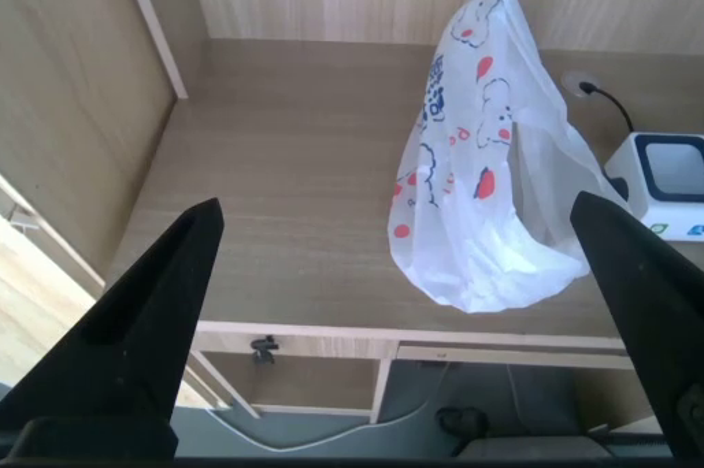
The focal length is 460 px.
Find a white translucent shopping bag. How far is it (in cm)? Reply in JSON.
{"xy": [491, 167], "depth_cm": 40.5}
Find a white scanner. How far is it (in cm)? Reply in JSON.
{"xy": [675, 181], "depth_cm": 49.9}
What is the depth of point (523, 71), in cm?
54.5
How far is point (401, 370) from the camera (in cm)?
114.6
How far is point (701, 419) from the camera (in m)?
0.079
